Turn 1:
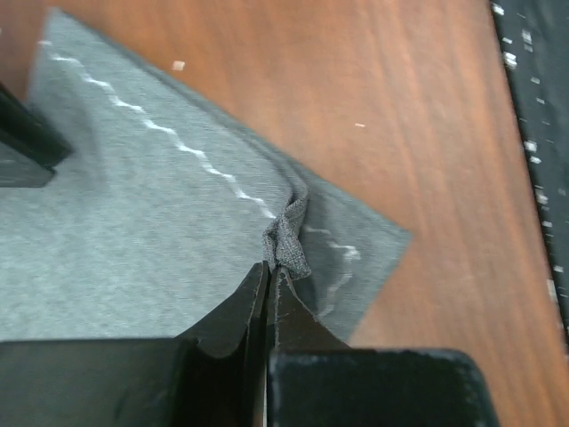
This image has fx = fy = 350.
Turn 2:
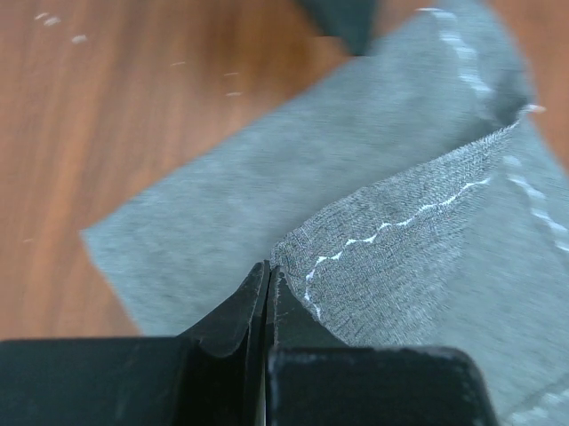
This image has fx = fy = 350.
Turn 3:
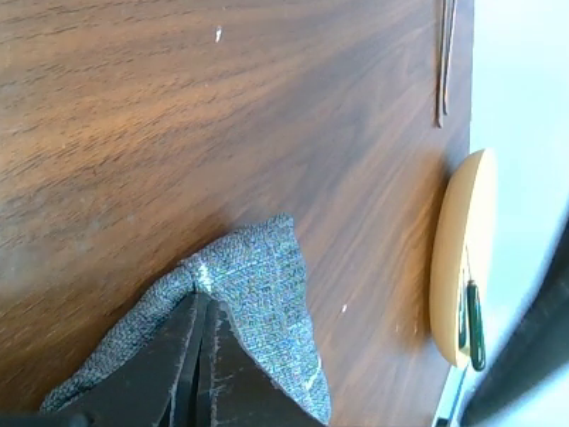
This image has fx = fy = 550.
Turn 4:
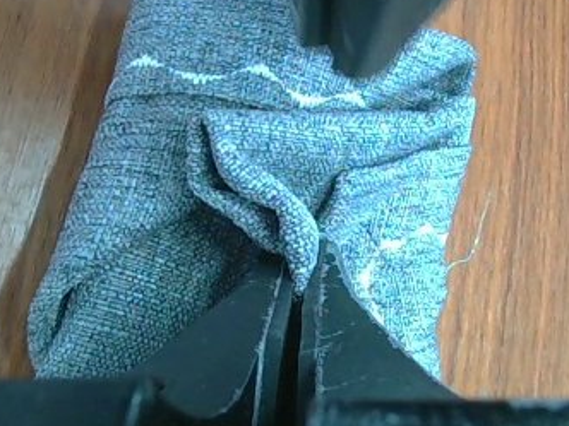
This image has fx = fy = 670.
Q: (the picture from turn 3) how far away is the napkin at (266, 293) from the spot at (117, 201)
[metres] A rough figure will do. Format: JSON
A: {"estimate_m": 0.06}
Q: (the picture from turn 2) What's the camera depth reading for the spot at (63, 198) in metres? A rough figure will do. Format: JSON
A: {"estimate_m": 0.20}
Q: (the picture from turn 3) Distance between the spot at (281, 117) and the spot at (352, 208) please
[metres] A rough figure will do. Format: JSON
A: {"estimate_m": 0.09}
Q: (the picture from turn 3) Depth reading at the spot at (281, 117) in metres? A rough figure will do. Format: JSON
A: {"estimate_m": 0.20}
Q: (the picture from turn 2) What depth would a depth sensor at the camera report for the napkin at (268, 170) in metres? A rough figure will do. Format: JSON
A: {"estimate_m": 0.20}
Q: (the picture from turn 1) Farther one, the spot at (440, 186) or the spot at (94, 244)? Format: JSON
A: {"estimate": "spot at (94, 244)"}
